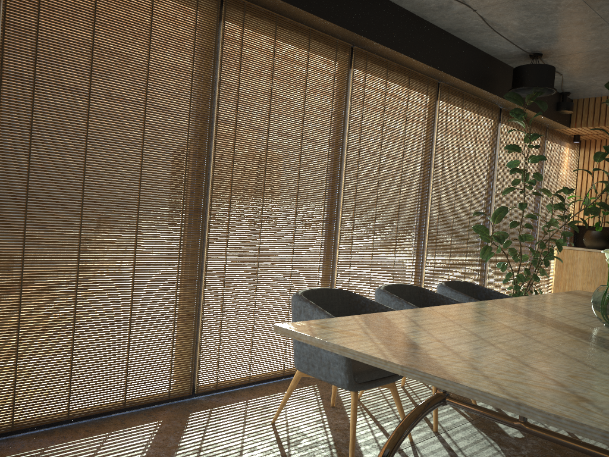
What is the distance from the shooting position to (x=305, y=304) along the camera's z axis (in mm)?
3458

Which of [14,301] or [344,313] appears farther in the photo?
[344,313]

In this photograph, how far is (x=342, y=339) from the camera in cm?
232

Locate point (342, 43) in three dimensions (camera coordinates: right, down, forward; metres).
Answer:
(0.35, -1.69, 4.83)

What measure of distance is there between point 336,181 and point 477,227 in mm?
2516

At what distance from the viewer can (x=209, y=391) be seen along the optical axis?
13.6 ft

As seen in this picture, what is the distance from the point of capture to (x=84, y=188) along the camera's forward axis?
3.34m

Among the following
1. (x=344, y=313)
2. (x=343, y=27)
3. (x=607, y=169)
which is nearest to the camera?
(x=344, y=313)

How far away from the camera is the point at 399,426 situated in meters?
2.49

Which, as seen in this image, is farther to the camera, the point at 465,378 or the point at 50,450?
the point at 50,450

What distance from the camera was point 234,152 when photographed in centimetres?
410

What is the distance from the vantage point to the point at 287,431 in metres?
3.55

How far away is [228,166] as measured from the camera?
4.08 metres

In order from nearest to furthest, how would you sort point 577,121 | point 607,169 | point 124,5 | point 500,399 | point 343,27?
point 500,399 < point 124,5 < point 343,27 < point 577,121 < point 607,169

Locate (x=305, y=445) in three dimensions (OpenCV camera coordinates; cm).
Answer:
(1, 138, 335)

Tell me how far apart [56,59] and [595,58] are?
5.65 meters

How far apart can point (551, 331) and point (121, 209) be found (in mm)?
2743

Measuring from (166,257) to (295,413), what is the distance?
1476mm

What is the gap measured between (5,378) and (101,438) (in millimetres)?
670

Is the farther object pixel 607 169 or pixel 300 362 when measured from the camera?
pixel 607 169

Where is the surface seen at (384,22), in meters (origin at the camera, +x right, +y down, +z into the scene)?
(0.73, -1.89, 4.84)

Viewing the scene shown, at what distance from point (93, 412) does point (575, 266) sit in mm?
7446

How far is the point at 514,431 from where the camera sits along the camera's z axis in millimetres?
3869
